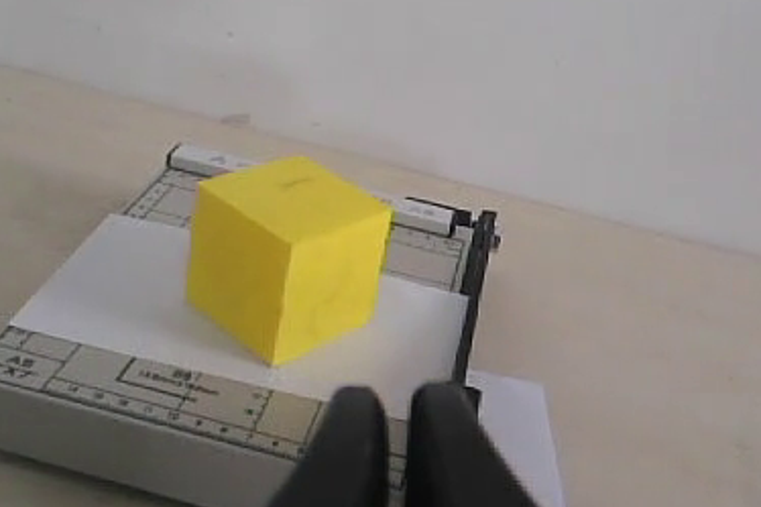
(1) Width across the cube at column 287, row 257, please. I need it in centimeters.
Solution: About 8 cm across.
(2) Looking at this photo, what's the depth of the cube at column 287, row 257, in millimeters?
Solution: It's roughly 396 mm from the lens.
